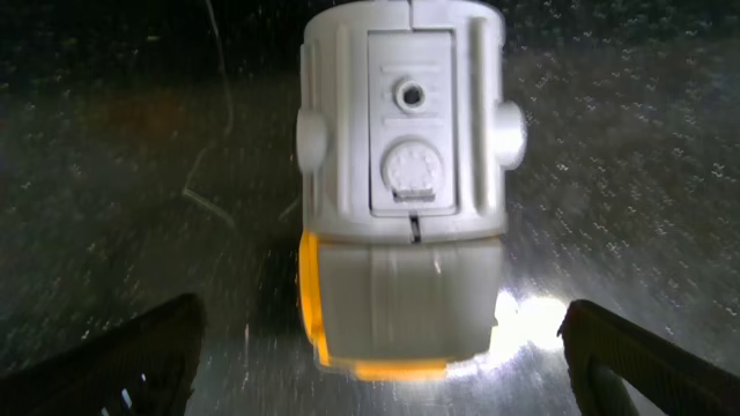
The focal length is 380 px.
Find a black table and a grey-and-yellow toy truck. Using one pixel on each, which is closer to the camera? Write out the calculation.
Black table: at (648, 173), depth ≈ 14.4 cm
Grey-and-yellow toy truck: at (401, 185), depth ≈ 7.3 cm
Depths: 7.3 < 14.4
Closer: grey-and-yellow toy truck
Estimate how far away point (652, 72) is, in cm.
14.3
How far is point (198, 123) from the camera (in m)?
0.141
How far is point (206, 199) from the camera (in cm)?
14.2
